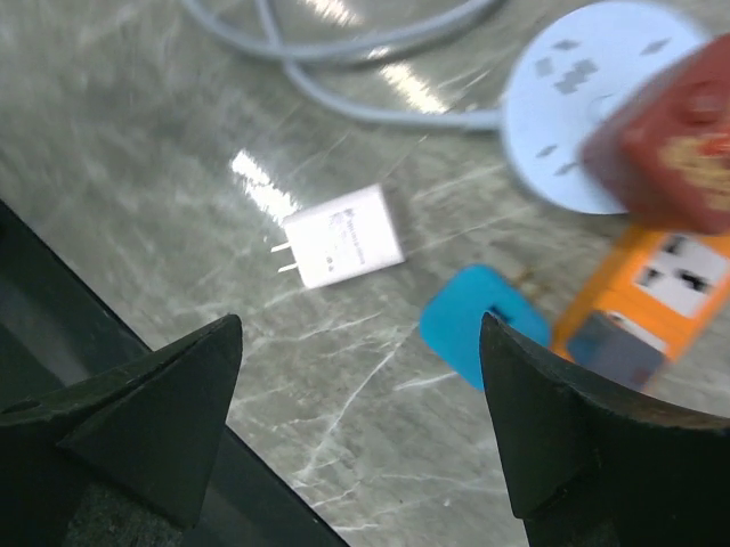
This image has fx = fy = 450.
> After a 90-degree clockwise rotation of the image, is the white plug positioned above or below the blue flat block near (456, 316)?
Above
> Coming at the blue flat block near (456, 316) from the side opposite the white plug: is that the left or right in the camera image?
Right
